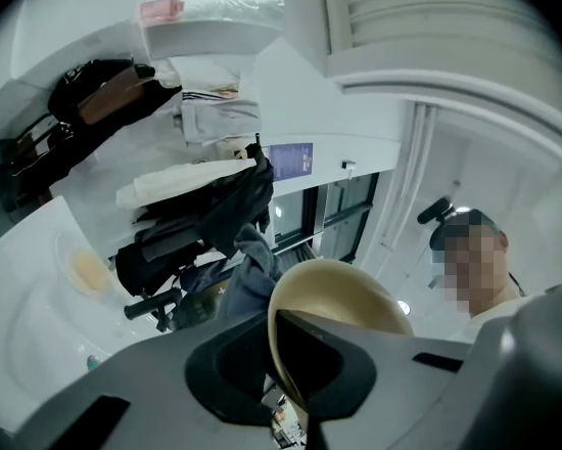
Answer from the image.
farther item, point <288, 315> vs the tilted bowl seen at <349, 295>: the tilted bowl seen at <349, 295>
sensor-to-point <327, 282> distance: 0.13 m
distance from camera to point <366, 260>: 4.02 m
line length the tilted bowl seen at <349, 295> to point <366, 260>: 4.63 m
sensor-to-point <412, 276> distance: 3.28 m
